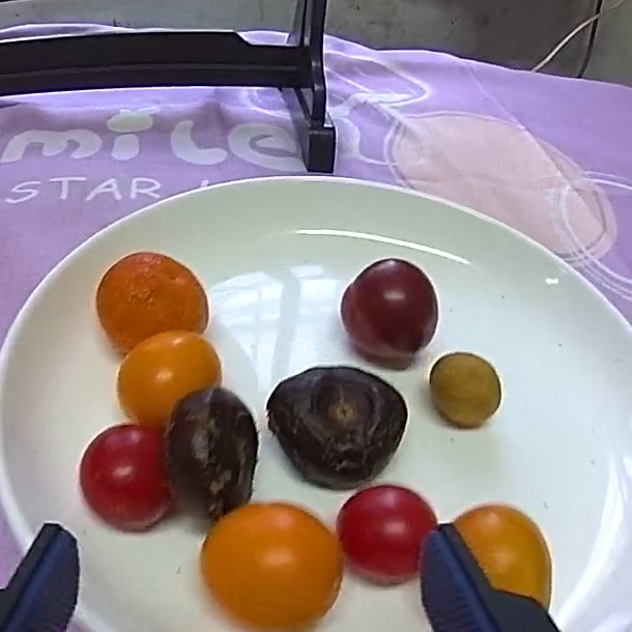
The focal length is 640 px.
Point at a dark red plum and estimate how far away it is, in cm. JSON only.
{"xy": [390, 311], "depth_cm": 23.6}
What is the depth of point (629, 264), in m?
0.328
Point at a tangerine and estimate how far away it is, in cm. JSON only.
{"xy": [151, 303], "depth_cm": 23.0}
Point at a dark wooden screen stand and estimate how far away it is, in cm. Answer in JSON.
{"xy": [72, 80], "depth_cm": 38.7}
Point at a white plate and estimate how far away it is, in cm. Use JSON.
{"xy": [569, 339], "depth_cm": 25.9}
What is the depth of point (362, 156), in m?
0.388
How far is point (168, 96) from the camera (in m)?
0.423
